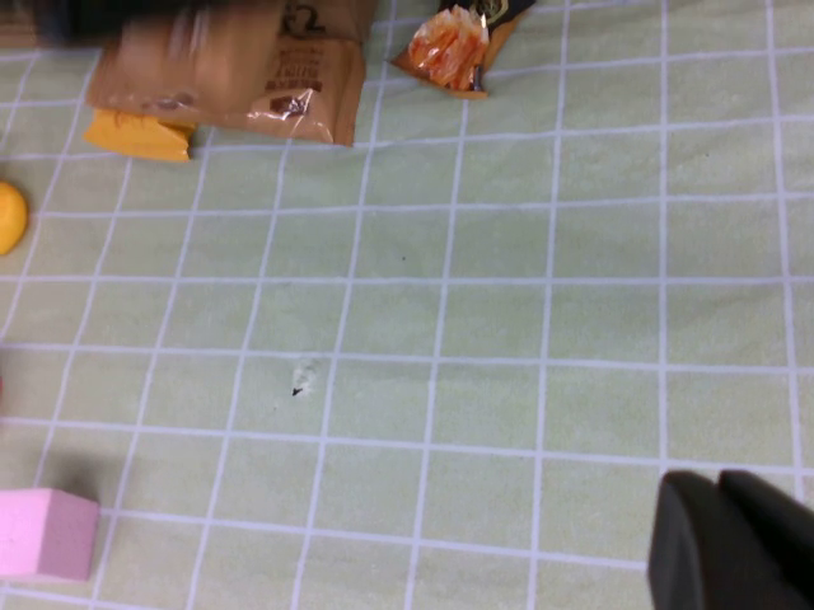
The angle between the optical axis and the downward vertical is 28°.
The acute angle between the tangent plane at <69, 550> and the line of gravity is 2°.
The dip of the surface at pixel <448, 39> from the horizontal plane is 26°.
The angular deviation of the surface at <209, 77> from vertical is 65°.
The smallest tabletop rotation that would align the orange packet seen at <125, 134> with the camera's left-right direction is 8°.
